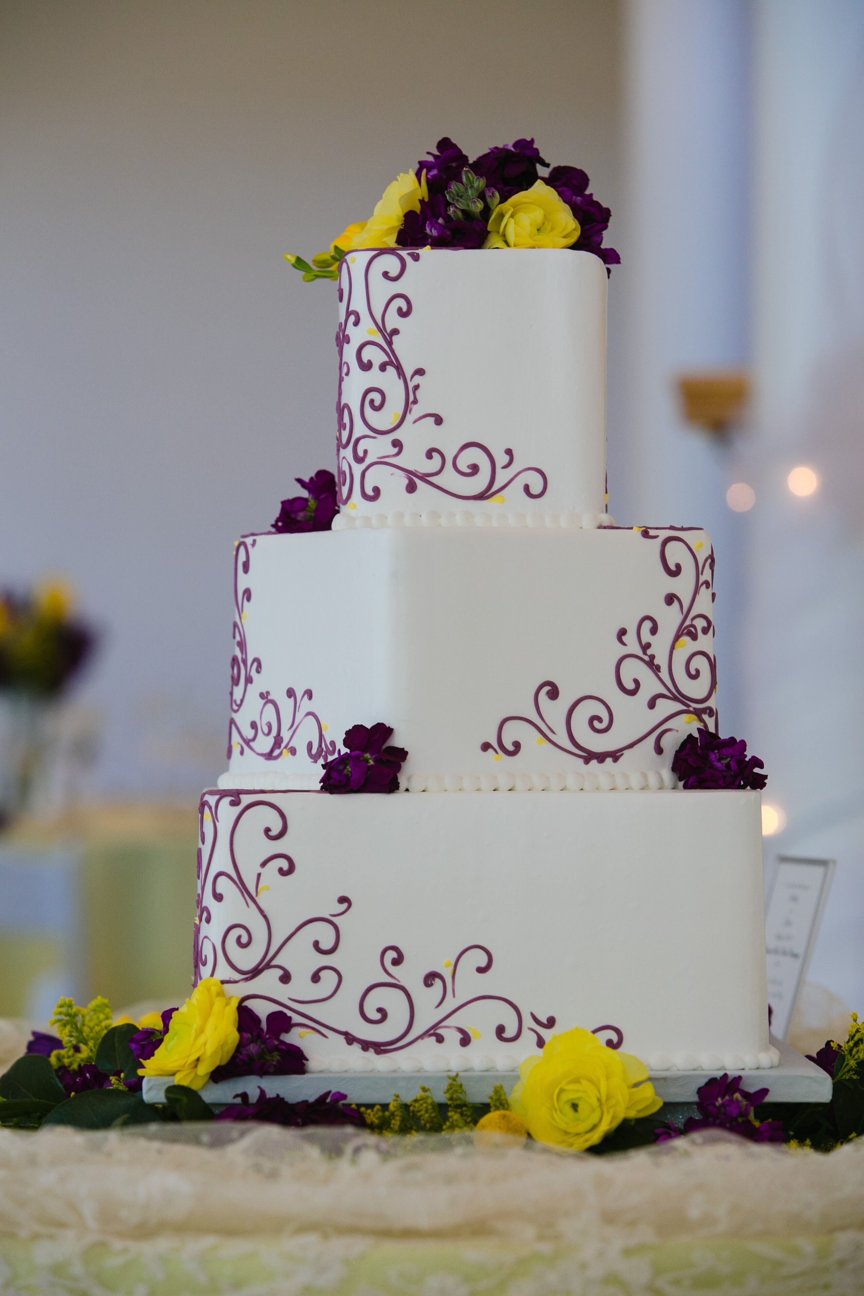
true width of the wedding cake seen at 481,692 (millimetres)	268
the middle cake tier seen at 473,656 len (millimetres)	269
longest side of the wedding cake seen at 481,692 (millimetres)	518
